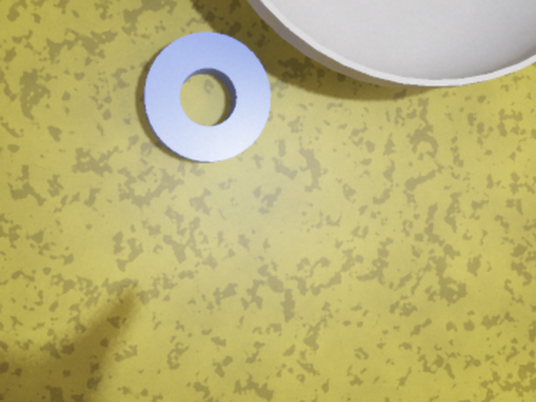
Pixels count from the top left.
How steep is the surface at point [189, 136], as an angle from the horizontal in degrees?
Roughly 0 deg

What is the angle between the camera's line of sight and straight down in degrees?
Roughly 13 deg

